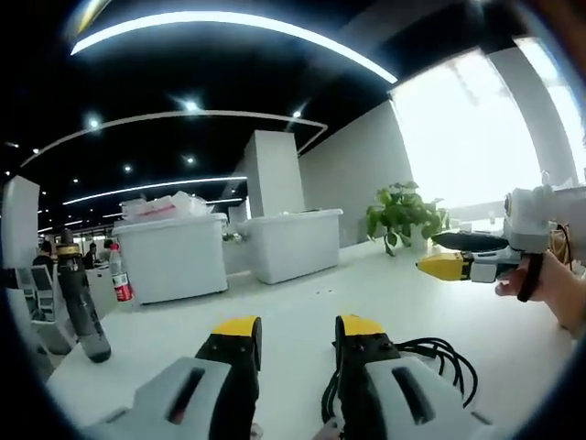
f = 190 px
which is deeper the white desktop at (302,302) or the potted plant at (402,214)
potted plant
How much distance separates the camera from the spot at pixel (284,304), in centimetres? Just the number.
45.1
